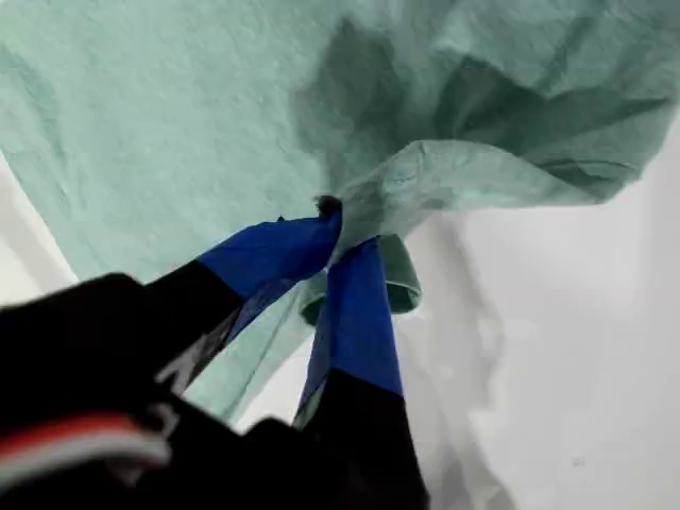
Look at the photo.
Compute the norm of the vector from pixel 624,202 to pixel 482,354. In metres, please.
Answer:
0.104 meters
What's the camera depth reading for pixel 608,397? In metres, please.
Answer:
0.266 meters
How much more remote from the camera is pixel 294,379 than pixel 573,432? In metres, please.
Answer:
0.049 meters
Pixel 482,354 vs pixel 15,152, which is nearer the lens?
Answer:
pixel 482,354
I want the one farther from the camera, pixel 270,389 or pixel 624,202.
Answer:
pixel 270,389
